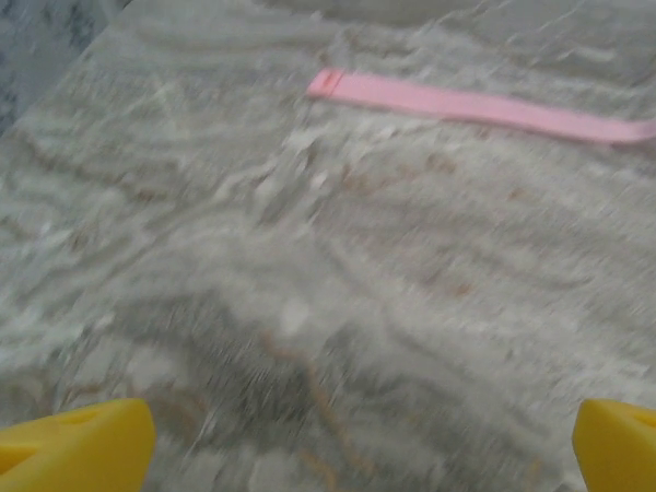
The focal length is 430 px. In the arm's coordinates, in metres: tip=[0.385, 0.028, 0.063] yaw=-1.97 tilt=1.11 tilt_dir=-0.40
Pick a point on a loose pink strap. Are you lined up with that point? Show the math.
Loose pink strap: at (492, 109)
Where the gripper would land if lowered vertically: (360, 474)
Error right in the image ≈ 0.074 m
Error up in the image ≈ 0.187 m
Image right, in the arm's axes = (cos(yaw), sin(yaw)) = (cos(-1.97), sin(-1.97)) = (-0.389, -0.921)
Image up, in the arm's axes = (-sin(yaw), cos(yaw)) = (0.921, -0.389)
Move = error right * image right + error up * image up = 0.074 * (-0.389, -0.921) + 0.187 * (0.921, -0.389) = (0.143, -0.141) m
Goal = tip + move = (0.385, 0.028) + (0.143, -0.141) = (0.528, -0.113) m
Distance to move = sqrt(0.143^2 + (-0.141)^2) = 0.201 m
Lined up (within 0.02 m)? 0.201 >= 0.02, so no
